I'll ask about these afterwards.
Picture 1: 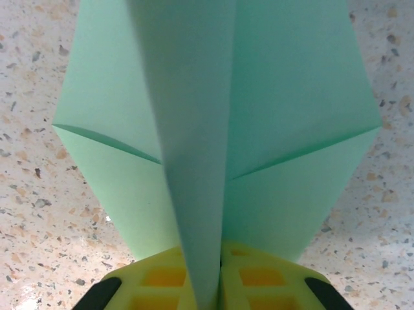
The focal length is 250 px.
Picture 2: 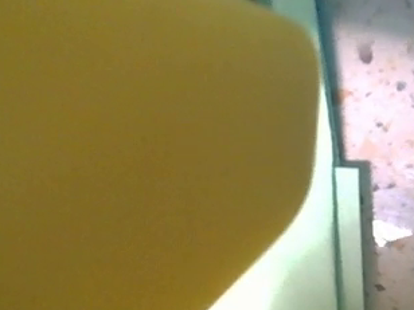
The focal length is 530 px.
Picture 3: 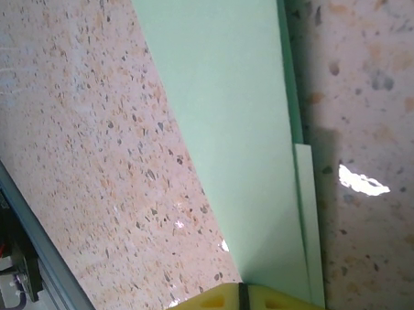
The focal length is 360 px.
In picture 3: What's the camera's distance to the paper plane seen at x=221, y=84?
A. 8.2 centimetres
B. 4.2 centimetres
A
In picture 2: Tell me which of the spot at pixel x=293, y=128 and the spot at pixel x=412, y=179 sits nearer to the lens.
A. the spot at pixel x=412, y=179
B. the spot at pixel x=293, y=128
B
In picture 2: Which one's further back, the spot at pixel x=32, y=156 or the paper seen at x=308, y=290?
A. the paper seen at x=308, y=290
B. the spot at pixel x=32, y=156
A
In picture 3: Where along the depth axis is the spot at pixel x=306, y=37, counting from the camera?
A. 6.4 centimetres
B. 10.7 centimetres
A
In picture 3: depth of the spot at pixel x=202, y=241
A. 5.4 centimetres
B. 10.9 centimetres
B
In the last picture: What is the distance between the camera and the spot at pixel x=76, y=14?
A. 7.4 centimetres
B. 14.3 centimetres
B
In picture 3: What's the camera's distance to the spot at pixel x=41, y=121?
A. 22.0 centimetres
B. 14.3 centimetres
A
